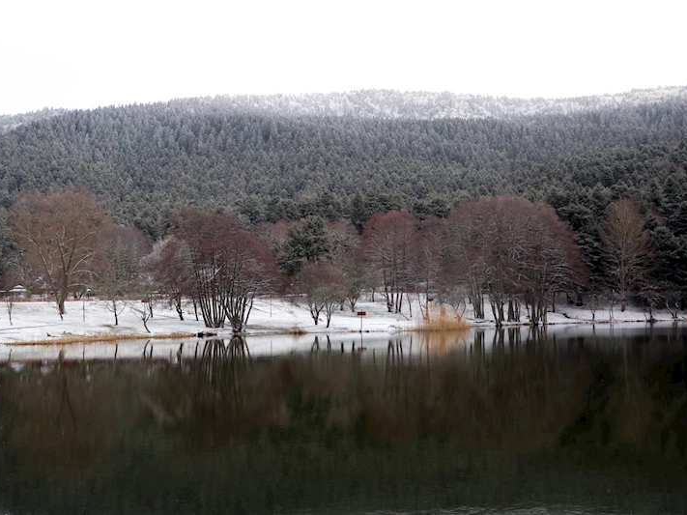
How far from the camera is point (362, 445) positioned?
581 inches

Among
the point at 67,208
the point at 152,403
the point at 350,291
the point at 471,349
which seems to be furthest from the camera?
the point at 350,291

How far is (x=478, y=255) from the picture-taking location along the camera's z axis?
6003cm

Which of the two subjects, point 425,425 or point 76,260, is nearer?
point 425,425

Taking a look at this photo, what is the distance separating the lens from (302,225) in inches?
2684

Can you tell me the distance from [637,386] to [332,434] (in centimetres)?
1230

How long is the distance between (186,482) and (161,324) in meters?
39.8

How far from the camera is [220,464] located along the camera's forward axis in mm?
13284

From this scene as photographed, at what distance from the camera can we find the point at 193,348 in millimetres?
39325

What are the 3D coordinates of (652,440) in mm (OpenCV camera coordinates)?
(6918, 4086, 15132)

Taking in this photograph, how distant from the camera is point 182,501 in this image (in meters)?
11.1

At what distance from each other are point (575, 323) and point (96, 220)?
43.0 meters

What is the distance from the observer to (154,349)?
3804cm

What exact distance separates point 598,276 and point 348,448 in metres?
59.1

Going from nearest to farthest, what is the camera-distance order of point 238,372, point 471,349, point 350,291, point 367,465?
point 367,465 < point 238,372 < point 471,349 < point 350,291

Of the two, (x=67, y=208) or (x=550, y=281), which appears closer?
(x=67, y=208)

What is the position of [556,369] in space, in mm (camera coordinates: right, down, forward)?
(8568, 4518, 27253)

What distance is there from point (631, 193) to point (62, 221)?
59.0 meters

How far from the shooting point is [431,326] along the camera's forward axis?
171 ft

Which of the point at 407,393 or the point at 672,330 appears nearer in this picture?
the point at 407,393

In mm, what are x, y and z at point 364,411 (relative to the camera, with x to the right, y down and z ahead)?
(591, 4271, 18782)

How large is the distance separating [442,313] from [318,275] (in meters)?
10.6

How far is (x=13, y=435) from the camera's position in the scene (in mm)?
15811
